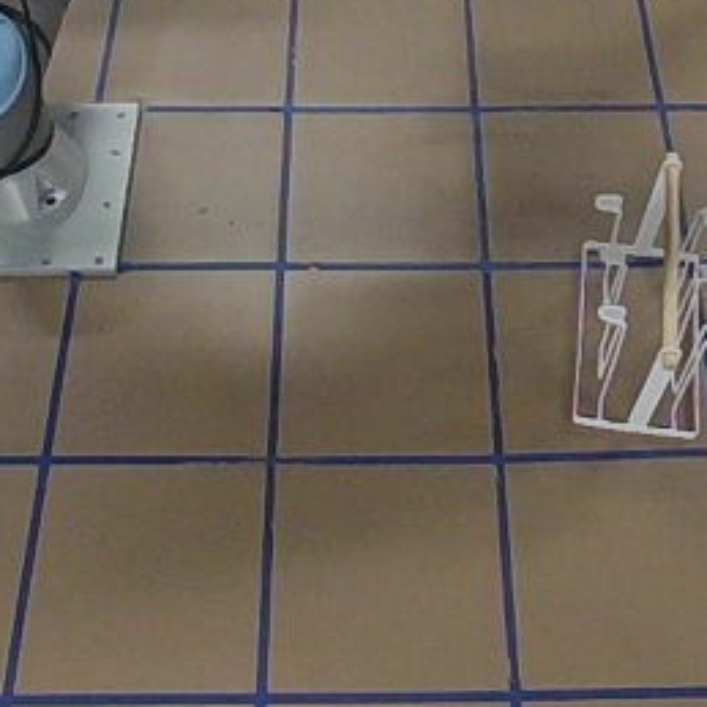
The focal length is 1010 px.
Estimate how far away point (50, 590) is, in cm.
99.6
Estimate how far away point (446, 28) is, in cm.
136.5
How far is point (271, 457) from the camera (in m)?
1.06
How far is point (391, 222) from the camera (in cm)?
121.3
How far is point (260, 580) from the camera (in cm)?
99.9
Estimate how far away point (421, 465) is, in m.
1.06
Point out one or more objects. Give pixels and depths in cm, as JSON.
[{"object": "white wire cup rack", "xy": [637, 298], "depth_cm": 115.1}]
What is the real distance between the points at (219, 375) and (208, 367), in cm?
1.6
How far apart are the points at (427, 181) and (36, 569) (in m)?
0.62
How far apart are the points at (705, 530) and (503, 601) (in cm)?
22.1
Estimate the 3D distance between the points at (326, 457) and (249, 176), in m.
0.39
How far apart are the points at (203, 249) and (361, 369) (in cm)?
24.6
